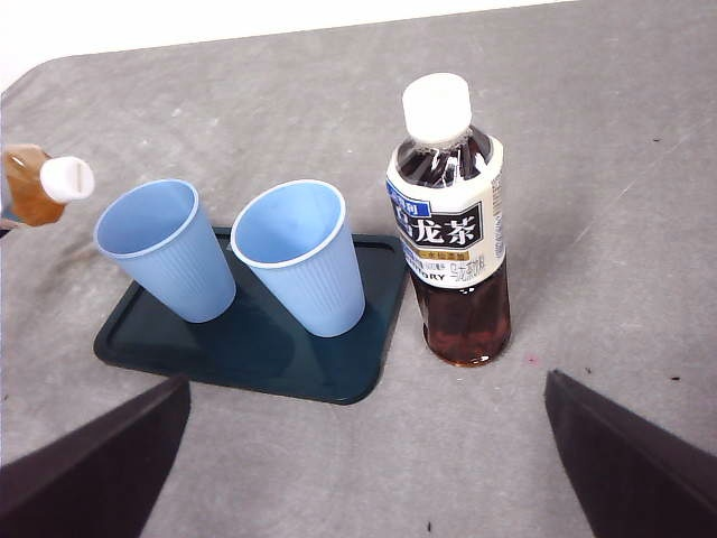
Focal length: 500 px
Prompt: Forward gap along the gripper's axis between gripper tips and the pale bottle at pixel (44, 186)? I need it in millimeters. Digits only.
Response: 274

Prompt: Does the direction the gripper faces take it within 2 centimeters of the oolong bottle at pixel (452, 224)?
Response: No.

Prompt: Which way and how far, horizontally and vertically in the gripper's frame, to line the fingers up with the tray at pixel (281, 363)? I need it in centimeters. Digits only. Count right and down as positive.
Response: -6.8, 14.4

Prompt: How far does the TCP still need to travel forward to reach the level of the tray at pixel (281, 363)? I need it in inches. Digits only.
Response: 9.5

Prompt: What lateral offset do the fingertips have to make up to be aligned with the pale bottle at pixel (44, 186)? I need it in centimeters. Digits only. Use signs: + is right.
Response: -24.3

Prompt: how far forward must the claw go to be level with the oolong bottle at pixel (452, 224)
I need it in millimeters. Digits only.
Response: 140

